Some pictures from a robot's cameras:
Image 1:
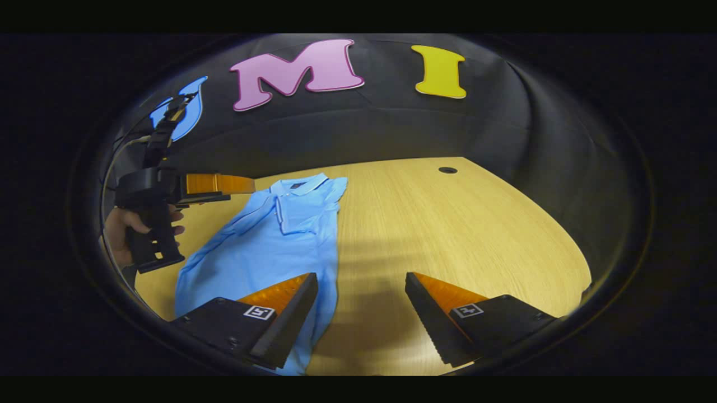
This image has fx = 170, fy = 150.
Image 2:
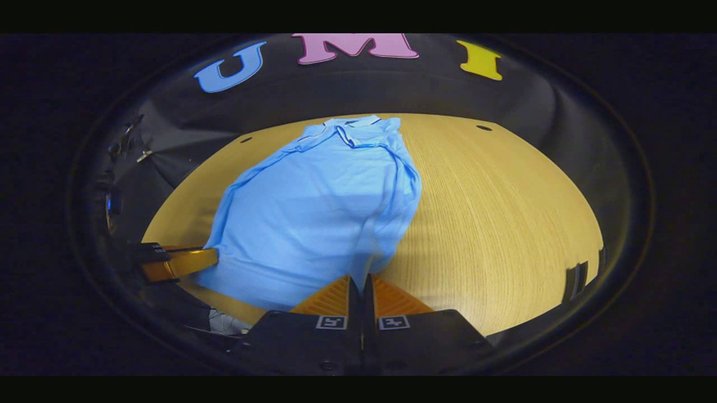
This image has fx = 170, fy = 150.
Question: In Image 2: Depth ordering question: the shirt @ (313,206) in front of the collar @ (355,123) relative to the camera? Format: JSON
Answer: {"result": true}

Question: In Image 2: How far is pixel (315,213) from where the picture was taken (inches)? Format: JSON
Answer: {"result_in": 8.5}

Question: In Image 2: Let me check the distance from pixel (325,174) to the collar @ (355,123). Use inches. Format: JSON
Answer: {"result_in": 11.2}

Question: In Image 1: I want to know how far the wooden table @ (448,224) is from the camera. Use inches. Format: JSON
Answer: {"result_in": 10.1}

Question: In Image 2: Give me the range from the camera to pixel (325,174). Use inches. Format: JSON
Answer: {"result_in": 10.7}

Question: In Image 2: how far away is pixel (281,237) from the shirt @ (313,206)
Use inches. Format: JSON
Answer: {"result_in": 2.5}

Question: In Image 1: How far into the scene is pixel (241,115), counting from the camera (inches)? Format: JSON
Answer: {"result_in": 12.8}

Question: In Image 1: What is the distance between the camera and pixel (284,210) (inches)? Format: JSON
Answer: {"result_in": 13.8}

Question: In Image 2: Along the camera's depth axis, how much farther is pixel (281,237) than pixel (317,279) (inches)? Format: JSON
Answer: {"result_in": 1.4}

